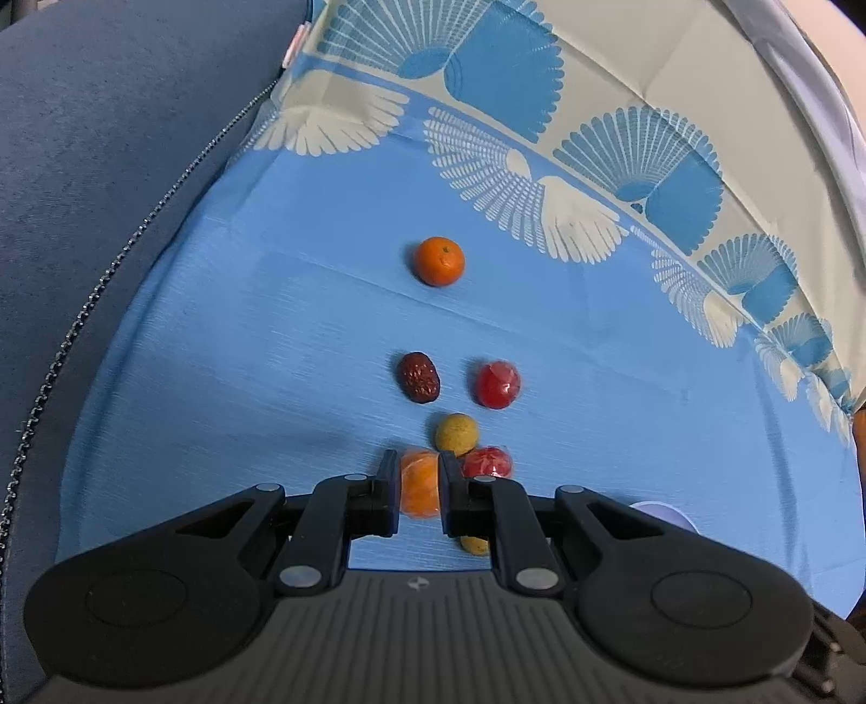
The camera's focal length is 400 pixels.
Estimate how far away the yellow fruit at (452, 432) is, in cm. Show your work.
Physical size ≈ 2.5 cm
Edge pixels: (438, 427), (477, 441)
Size in the image = √((477 - 438)² + (441 - 427)²) = 41 px
Depth = focal length × physical size / size in the image = 400 × 2.5 / 41 = 24.4 cm
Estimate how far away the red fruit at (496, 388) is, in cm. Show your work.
Physical size ≈ 3.3 cm
Edge pixels: (492, 408), (504, 361)
Size in the image = √((504 - 492)² + (408 - 361)²) = 49 px
Depth = focal length × physical size / size in the image = 400 × 3.3 / 49 = 26.9 cm
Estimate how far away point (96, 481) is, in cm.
15.6
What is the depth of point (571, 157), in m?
0.419
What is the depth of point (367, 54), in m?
0.326
